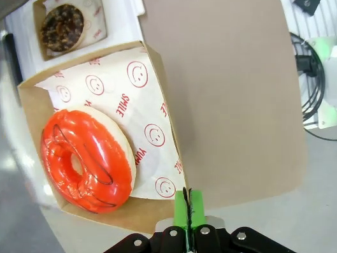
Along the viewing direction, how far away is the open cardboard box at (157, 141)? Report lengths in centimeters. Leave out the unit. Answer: 17
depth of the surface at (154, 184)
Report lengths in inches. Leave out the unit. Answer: 7
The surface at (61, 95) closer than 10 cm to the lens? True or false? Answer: False
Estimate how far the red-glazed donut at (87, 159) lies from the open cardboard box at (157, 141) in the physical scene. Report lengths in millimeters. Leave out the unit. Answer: 51
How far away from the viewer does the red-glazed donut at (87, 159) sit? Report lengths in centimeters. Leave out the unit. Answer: 15
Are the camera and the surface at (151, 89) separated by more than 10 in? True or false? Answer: False
